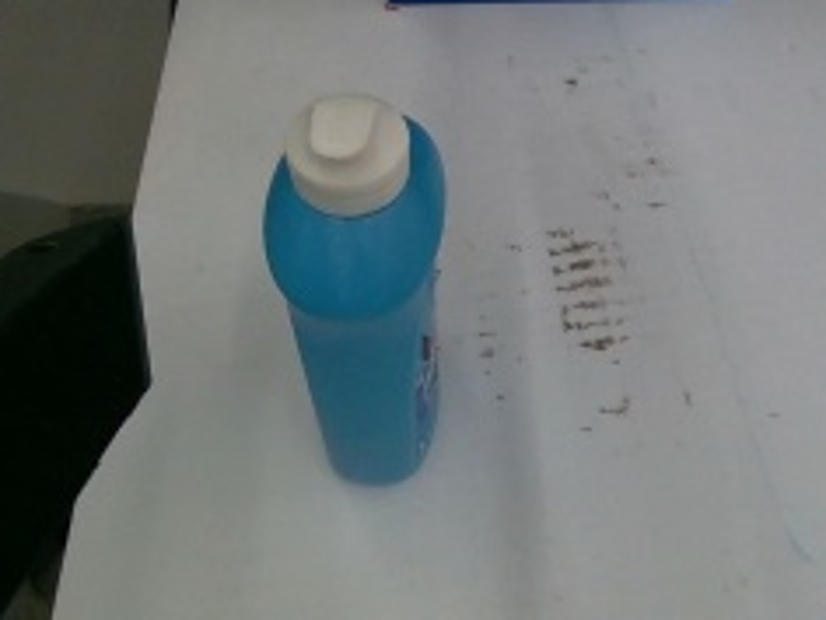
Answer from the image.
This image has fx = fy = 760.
I'm wondering whether the cap is less wide than 5 cm.
yes
